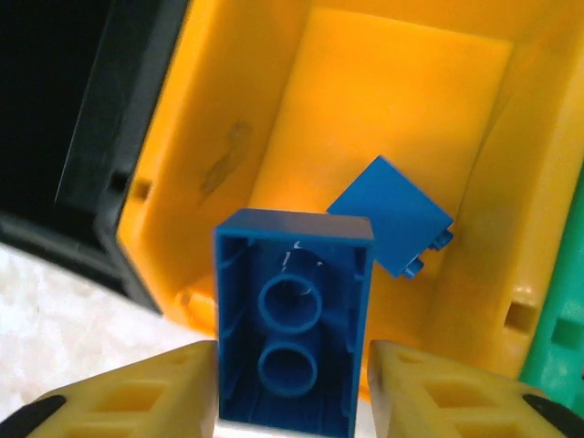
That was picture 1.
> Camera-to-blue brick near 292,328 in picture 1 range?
78 millimetres
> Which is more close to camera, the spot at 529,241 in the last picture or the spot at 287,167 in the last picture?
the spot at 529,241 in the last picture
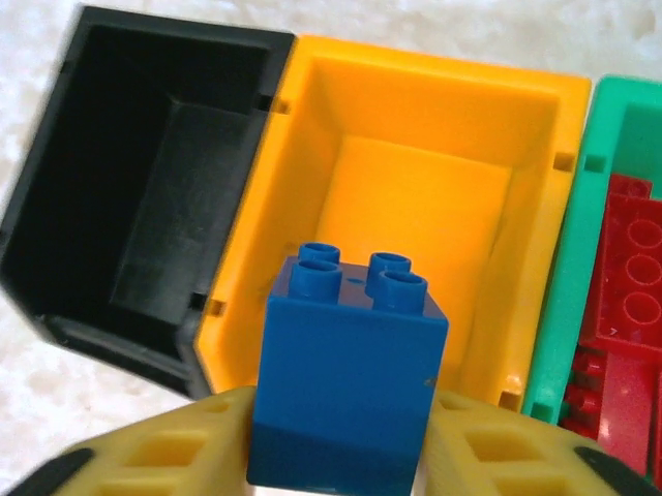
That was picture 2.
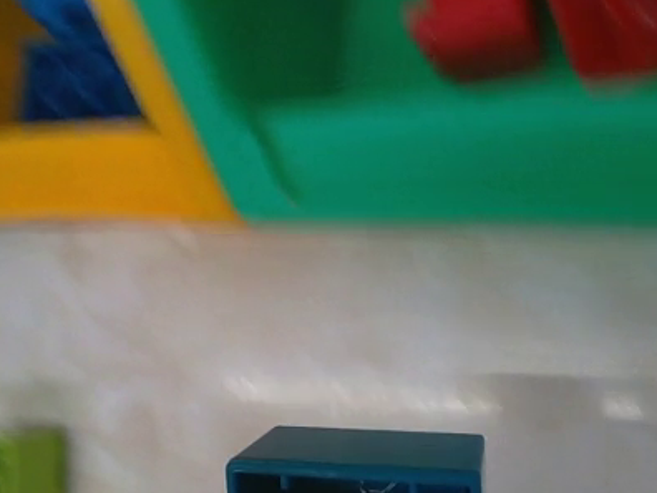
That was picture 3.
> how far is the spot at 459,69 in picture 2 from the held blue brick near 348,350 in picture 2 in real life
136 millimetres
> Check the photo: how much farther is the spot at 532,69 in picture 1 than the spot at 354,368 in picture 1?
44 millimetres
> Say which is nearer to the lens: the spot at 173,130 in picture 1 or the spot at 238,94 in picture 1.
the spot at 173,130 in picture 1
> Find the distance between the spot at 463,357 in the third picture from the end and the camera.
102 millimetres
